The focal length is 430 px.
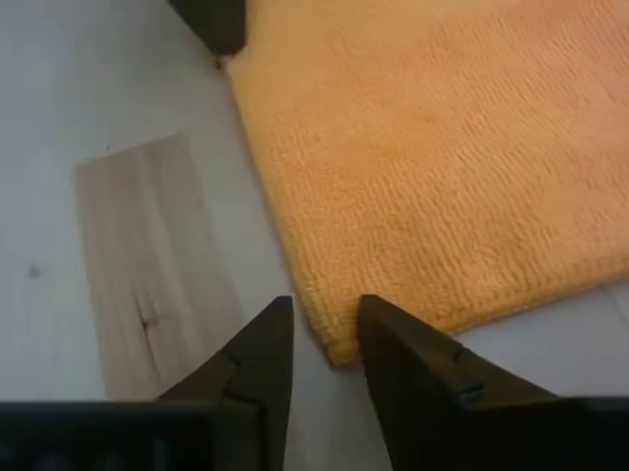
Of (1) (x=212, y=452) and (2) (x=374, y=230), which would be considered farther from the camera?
(2) (x=374, y=230)

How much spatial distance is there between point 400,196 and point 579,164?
5.4 centimetres

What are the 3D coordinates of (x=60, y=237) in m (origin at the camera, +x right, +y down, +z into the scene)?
(-0.072, 0.001, 0.115)

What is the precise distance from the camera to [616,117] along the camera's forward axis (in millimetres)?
135

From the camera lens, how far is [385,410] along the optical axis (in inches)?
3.65

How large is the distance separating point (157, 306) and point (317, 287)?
42 mm

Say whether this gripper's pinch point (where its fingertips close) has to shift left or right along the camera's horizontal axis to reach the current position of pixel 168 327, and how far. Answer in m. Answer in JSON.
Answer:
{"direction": "left", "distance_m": 0.041}

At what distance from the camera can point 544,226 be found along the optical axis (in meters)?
0.12

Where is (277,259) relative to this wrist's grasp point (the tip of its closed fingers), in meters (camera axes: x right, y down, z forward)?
(-0.013, -0.013, 0.005)

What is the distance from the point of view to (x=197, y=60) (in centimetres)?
14.1

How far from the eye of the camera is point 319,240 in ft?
0.38

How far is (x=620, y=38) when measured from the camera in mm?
147

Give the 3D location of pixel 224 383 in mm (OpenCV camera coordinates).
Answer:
(-13, 22, 61)

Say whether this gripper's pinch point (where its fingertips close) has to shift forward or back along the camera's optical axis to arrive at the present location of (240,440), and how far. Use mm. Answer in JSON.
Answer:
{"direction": "back", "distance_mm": 61}

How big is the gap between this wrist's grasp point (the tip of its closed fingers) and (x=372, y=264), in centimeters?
1.7

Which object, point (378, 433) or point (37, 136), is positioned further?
point (37, 136)

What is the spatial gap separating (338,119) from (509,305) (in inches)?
2.81

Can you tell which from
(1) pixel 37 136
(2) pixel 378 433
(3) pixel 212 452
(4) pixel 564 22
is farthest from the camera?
(4) pixel 564 22

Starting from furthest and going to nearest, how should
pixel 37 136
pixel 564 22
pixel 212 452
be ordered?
pixel 564 22, pixel 37 136, pixel 212 452

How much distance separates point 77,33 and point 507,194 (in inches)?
6.00

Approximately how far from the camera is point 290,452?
9.7cm

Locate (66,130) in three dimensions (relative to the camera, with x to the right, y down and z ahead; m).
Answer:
(-0.079, -0.033, 0.129)

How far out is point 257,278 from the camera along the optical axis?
11.2cm

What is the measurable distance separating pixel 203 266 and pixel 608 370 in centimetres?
10.4

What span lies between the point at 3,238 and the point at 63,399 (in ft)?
0.17

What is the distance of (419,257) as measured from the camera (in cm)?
11.4

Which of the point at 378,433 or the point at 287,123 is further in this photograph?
the point at 287,123
